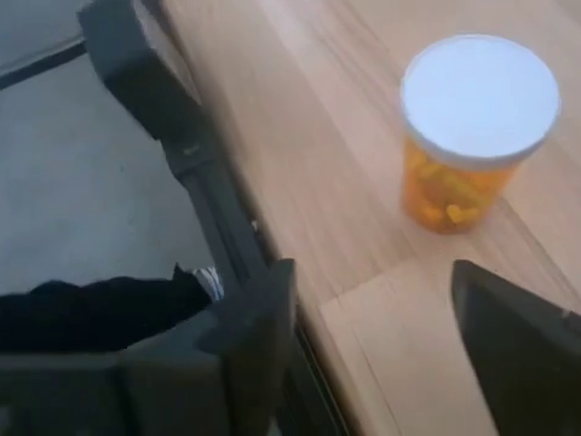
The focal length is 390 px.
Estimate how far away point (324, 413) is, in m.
0.14
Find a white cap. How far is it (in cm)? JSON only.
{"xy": [481, 97], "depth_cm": 10.6}
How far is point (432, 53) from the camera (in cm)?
11.4
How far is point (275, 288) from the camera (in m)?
0.08
